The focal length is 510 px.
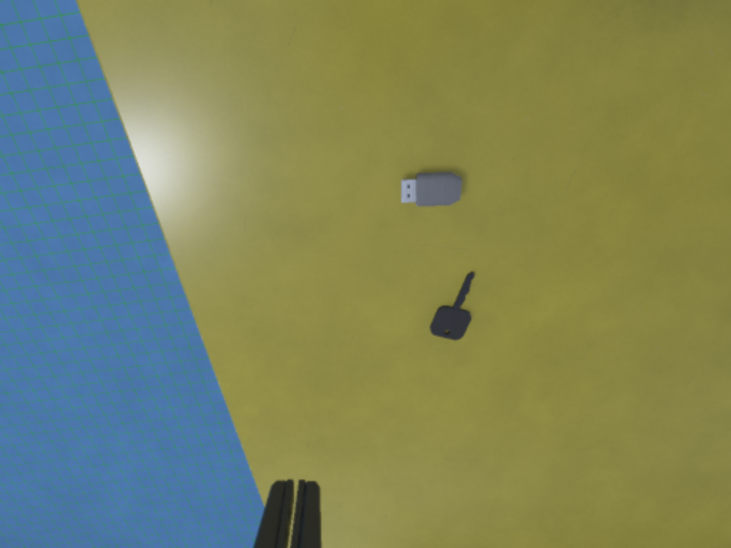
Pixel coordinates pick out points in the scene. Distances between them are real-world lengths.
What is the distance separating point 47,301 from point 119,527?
0.868m

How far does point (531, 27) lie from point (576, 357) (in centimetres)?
23.0

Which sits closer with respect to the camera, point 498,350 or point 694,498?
point 498,350

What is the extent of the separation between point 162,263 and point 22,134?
0.371m

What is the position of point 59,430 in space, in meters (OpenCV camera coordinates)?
(-0.863, 0.441, 1.440)

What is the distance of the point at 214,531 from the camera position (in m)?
1.670

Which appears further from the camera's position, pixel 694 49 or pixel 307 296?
pixel 307 296

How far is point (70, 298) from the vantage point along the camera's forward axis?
122.5 centimetres

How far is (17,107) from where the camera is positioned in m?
1.005

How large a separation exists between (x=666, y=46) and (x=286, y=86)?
206 mm

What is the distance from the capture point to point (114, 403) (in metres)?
1.391

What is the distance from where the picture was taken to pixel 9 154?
1051 millimetres

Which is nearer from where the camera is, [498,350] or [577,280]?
[577,280]

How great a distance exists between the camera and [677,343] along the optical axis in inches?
14.64

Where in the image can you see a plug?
(431, 189)

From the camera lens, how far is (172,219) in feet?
1.054

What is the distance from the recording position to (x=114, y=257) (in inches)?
46.08

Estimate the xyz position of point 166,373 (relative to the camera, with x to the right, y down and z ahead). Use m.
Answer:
(-0.522, 0.260, 1.340)

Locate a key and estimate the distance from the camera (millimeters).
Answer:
[453,316], 355 millimeters
